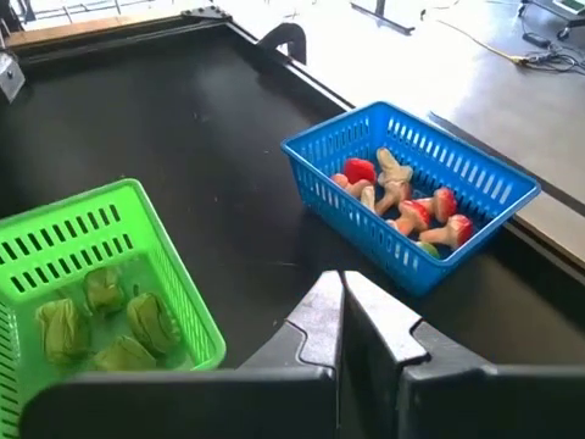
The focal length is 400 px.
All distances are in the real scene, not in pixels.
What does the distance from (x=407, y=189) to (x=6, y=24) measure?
0.657m

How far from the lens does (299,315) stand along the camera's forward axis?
77 millimetres

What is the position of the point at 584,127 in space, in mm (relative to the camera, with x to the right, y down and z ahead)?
(1530, -483, 1998)

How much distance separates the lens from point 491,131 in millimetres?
1980

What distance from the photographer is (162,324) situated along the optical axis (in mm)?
240

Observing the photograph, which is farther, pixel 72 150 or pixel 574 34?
pixel 574 34

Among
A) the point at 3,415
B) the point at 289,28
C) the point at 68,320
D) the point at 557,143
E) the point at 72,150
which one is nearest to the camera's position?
the point at 3,415

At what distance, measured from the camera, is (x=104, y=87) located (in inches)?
19.53

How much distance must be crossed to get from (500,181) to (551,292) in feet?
0.279

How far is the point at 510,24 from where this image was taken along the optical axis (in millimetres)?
3056

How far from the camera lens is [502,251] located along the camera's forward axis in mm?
295

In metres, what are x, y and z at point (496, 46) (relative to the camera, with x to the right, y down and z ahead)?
(1.462, -1.235, 2.763)

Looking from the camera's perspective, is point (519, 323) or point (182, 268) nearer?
point (182, 268)

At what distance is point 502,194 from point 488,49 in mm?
2996

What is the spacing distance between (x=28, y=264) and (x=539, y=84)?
281.2cm

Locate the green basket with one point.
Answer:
[70,293]

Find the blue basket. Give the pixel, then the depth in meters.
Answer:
(411, 195), 0.317 meters

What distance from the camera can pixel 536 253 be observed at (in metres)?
0.275

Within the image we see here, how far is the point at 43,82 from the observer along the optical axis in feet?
1.664
